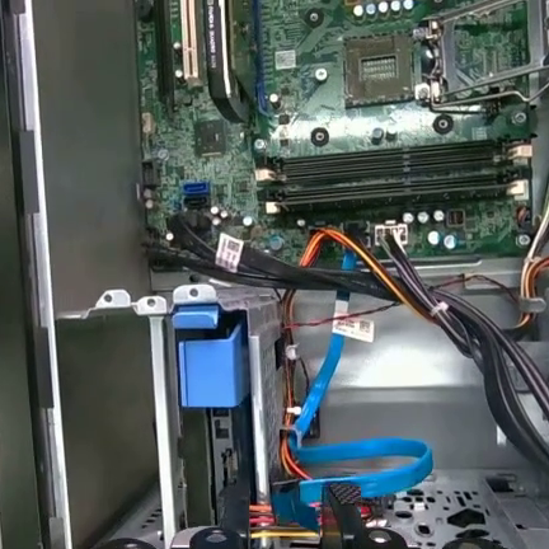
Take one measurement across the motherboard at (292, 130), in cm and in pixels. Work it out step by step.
Physical span ≈ 24.4 cm
Opposite edges: (142, 130), (531, 130)
Apparent span = 531 − 142 = 389 px
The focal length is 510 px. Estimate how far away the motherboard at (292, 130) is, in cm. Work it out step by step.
Depth = focal length × physical span / apparent span = 510 × 24.4 / 389 = 32.0 cm
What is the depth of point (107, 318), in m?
0.290
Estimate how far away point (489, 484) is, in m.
0.321
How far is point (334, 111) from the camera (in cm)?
31.9
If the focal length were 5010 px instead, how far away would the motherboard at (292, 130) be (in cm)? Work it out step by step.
Depth = focal length × physical span / apparent span = 5010 × 24.4 / 389 = 314.3 cm
